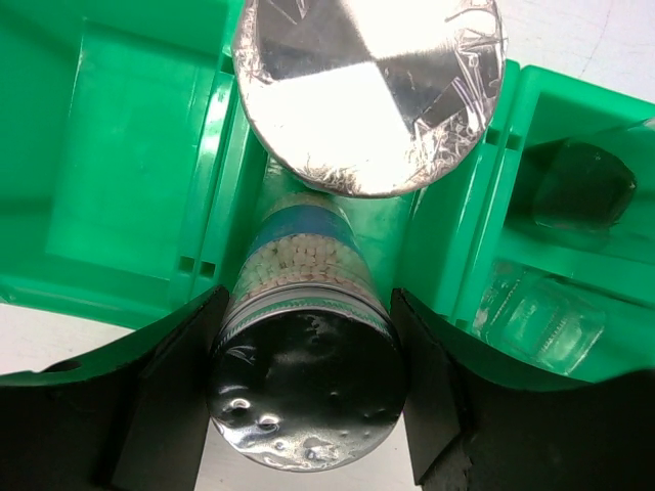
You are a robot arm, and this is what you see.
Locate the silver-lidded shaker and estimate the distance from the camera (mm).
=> column 302, row 405, 96 mm
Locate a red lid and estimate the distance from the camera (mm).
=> not in this picture
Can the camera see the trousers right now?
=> no
